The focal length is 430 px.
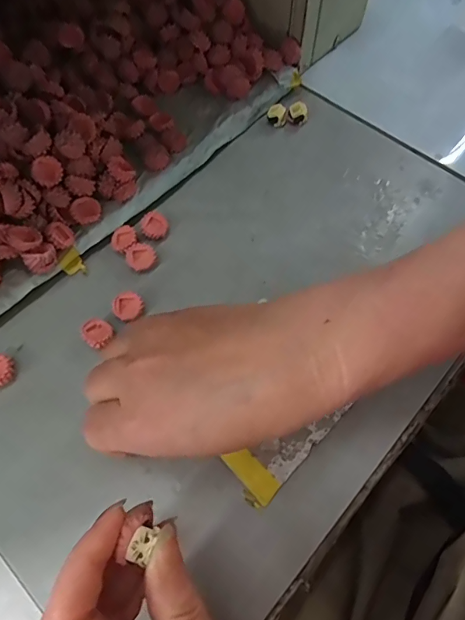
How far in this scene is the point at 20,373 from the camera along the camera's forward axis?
0.276 metres

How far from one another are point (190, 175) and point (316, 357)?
0.218 metres

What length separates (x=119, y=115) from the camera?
0.341 m

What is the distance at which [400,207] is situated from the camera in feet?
1.081

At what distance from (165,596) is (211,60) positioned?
37.2 cm

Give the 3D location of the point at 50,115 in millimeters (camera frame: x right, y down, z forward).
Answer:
(-128, -136, 302)

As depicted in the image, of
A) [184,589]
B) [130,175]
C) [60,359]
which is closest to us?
[184,589]

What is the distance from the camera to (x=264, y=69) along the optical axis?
36.7 centimetres

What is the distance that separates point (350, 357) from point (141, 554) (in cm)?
11.7

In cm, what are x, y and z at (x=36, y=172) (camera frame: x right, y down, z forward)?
(-12.9, -9.1, 28.4)

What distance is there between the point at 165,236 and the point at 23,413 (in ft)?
0.498

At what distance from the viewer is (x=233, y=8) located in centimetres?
35.8

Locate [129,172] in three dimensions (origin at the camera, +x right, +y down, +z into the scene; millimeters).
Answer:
(-73, -98, 307)

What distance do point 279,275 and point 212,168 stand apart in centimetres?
11.1

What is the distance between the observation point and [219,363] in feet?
0.588

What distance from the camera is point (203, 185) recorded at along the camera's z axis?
1.113 feet

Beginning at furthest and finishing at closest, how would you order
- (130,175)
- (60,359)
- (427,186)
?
(427,186) > (130,175) > (60,359)

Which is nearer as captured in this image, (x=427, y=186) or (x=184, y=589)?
(x=184, y=589)

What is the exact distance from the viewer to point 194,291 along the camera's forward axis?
1.016 ft

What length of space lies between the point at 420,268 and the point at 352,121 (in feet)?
0.752

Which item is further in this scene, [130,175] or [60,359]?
[130,175]

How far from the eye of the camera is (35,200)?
0.942ft

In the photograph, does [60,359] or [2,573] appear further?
[60,359]
